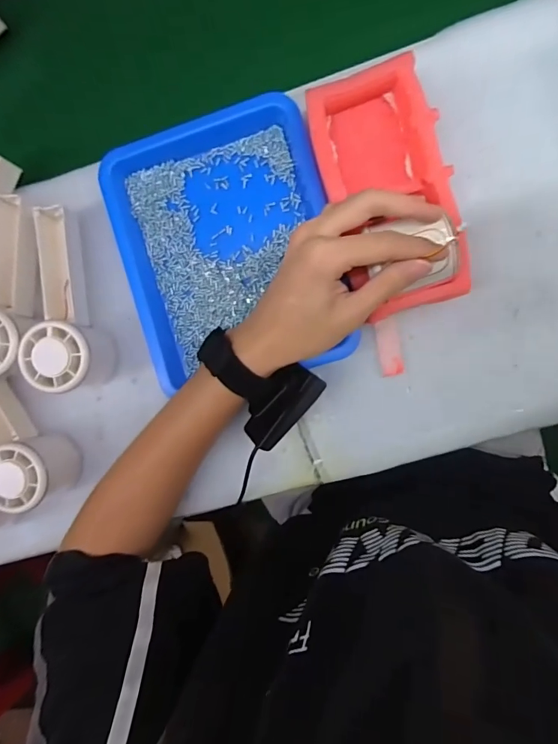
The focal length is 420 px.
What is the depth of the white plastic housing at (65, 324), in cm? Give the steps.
Edge pixels: (33, 207), (87, 385)
Physical size: about 15.9 cm
Size in pixels = sqrt((87 - 33)^2 + (385 - 207)^2) = 186 px
Distance = focal length * physical size / size in pixels = 420 * 15.9 / 186 = 35.9 cm
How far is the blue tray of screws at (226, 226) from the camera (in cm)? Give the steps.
Edge pixels: (111, 151), (184, 383)
Physical size: about 20.8 cm
Size in pixels = sqrt((184 - 111)^2 + (383 - 151)^2) = 243 px
Distance = focal length * physical size / size in pixels = 420 * 20.8 / 243 = 36.0 cm
